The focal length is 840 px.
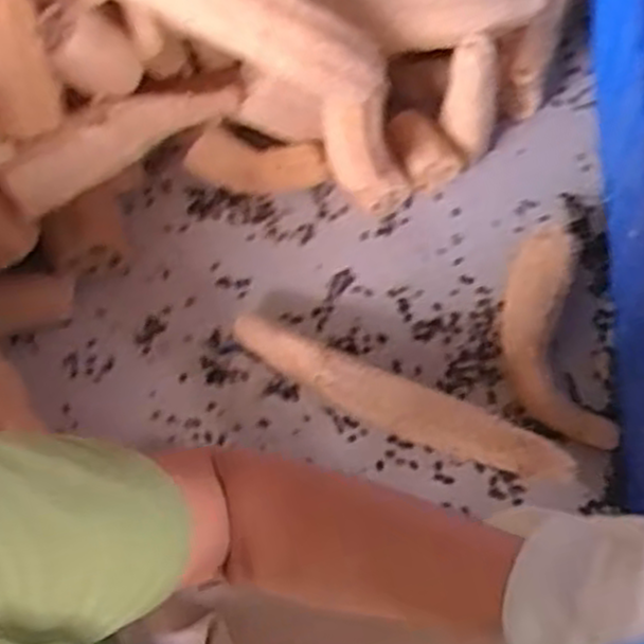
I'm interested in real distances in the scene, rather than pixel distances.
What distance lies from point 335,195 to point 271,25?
257 millimetres

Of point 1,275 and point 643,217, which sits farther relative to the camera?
point 1,275

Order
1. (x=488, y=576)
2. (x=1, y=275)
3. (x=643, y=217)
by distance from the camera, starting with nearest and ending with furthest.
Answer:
(x=488, y=576)
(x=643, y=217)
(x=1, y=275)

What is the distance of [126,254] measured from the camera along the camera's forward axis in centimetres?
104.7

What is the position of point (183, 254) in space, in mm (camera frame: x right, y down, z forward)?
(-165, -79, 1057)

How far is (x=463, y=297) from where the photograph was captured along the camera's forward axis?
988 mm

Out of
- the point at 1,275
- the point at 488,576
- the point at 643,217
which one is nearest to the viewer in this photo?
the point at 488,576

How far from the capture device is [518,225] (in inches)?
40.37

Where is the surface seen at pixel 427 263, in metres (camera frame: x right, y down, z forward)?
(0.129, -0.069, 1.010)

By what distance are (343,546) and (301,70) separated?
0.604 m

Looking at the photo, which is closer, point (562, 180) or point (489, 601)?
point (489, 601)

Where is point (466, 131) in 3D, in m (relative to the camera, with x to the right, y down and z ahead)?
(0.178, -0.228, 1.026)

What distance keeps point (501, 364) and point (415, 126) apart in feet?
1.009

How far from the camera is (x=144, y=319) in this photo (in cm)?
102.4

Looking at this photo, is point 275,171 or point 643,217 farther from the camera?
point 275,171

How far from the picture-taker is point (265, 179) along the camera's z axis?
105.1cm

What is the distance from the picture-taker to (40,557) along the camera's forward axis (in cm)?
28.8

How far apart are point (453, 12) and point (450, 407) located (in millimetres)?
424

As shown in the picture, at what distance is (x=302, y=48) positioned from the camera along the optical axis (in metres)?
0.853

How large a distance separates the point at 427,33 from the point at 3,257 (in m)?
0.514

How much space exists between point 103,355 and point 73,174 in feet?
0.704

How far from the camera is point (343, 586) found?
1.237 ft

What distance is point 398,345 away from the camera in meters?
0.976
